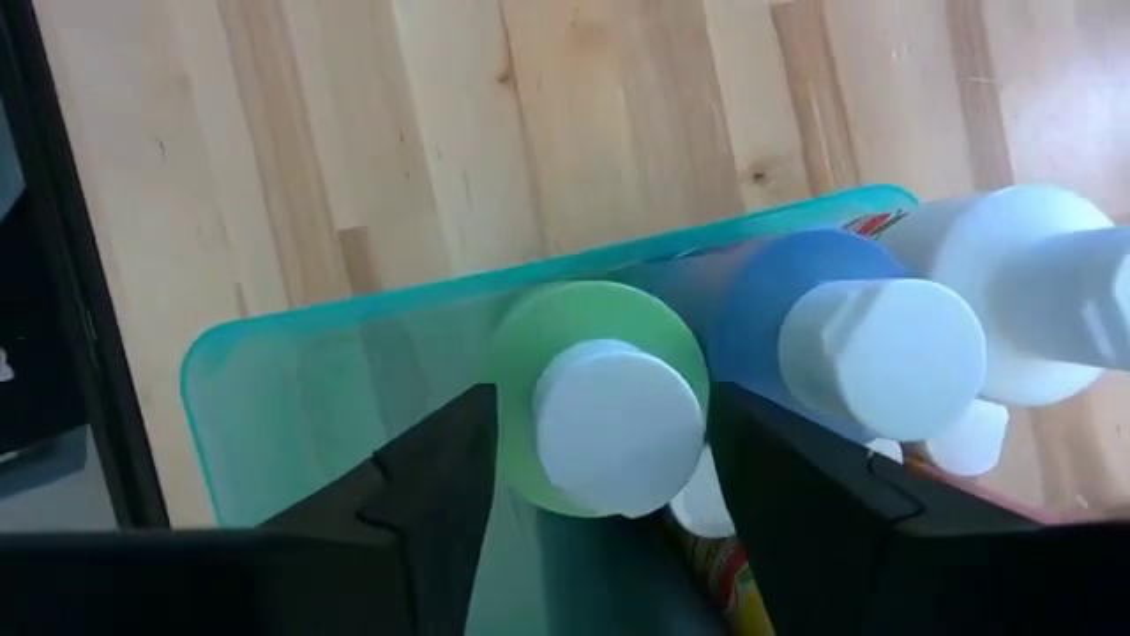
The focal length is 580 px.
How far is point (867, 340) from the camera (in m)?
0.093
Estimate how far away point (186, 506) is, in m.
0.245
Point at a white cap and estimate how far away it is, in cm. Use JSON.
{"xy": [618, 408], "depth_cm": 9.0}
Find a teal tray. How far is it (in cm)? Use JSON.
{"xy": [308, 380], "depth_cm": 24.5}
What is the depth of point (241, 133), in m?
0.240
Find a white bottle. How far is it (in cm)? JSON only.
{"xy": [1017, 246], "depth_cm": 11.9}
